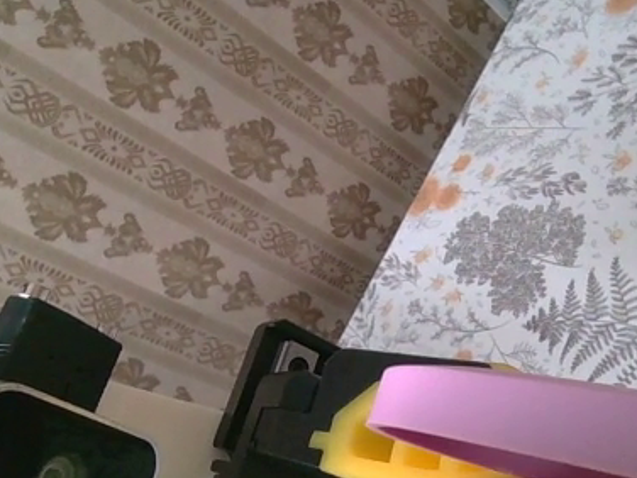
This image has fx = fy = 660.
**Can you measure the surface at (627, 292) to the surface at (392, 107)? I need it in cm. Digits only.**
39.2

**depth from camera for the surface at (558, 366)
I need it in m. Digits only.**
0.468

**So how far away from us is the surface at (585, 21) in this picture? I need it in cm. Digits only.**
62.3

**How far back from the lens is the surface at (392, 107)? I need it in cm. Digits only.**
76.8

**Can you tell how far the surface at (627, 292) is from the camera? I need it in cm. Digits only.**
45.0

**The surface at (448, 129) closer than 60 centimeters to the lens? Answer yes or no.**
No.

